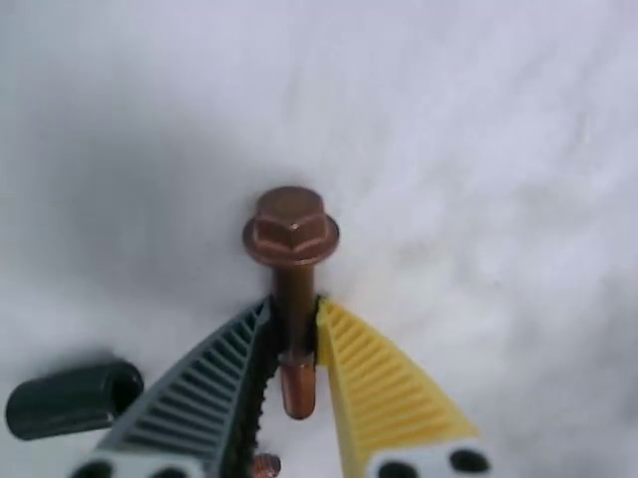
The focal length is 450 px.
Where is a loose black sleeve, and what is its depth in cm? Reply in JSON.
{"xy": [71, 398], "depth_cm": 12.6}
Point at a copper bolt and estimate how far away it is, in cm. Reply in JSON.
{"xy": [290, 240], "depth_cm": 9.7}
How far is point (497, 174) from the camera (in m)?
0.104
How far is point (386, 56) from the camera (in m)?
0.091
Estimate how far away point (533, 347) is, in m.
0.131
